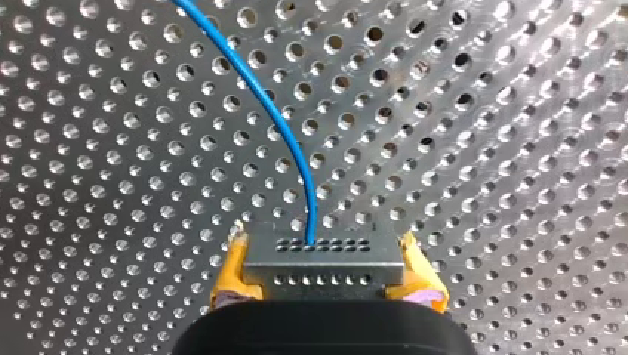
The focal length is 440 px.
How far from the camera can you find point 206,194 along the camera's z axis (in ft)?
0.890

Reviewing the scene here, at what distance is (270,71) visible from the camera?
0.232 meters

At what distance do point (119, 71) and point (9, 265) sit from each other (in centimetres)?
17.8

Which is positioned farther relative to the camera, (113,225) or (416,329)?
(113,225)

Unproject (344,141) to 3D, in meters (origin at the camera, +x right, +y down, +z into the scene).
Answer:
(0.016, -0.027, 0.244)

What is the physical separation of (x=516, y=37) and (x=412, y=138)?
0.067 meters

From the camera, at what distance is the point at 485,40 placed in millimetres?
213

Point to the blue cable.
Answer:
(283, 124)

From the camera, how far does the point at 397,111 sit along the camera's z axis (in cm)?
23.3

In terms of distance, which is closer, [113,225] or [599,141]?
[599,141]

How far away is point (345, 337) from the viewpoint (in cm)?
7.7

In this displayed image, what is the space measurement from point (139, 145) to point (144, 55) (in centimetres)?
5.3

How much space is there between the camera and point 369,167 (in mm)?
252

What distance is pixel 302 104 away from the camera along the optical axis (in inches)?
9.34

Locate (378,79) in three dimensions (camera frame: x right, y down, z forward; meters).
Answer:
(0.032, -0.057, 0.229)

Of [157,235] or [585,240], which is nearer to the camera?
[585,240]

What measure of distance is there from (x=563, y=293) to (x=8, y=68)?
1.151 ft

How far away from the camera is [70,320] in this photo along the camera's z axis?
334mm
